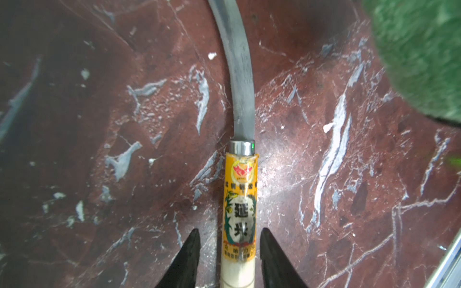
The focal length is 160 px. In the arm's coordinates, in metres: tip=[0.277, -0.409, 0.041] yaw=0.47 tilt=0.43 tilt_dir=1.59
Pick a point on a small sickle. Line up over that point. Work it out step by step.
Small sickle: at (239, 199)
Going straight down, the gripper lands at: (228, 231)
Error right in the picture ≈ 0.005 m
Error up in the picture ≈ 0.019 m
Picture right, in the arm's axes = (cos(yaw), sin(yaw)) = (cos(0.47), sin(0.47)) = (0.892, 0.453)
Picture up, in the arm's axes = (-sin(yaw), cos(yaw)) = (-0.453, 0.892)
Move = error right * picture right + error up * picture up = 0.005 * (0.892, 0.453) + 0.019 * (-0.453, 0.892) = (-0.004, 0.019) m
Target = tip + move = (0.277, -0.409) + (-0.004, 0.019) = (0.273, -0.390) m
Length of the move = sqrt((-0.004)^2 + 0.019^2) = 0.019 m
Lined up already (within 0.02 m)? 0.019 < 0.02, so yes
